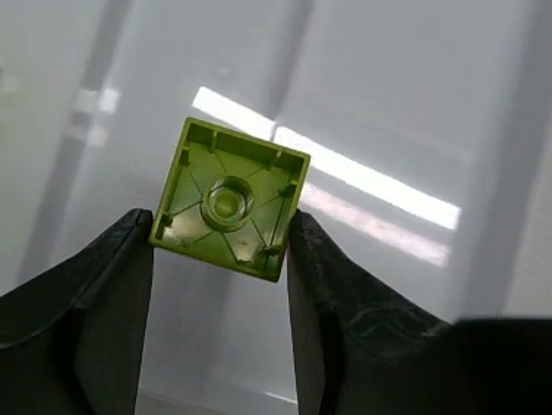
[INFO] measured depth of point 390,96: 25.9 cm.
[INFO] camera-to-point 107,182 distance: 24.9 cm.
[INFO] point 126,66 observed depth: 25.1 cm.
[INFO] point 185,181 depth from viewpoint: 13.9 cm.
[INFO] 3D dist point 185,181 to point 280,126: 12.2 cm.
[INFO] depth reading for point 529,71: 26.5 cm.
[INFO] dist point 126,66 to point 107,182: 5.3 cm.
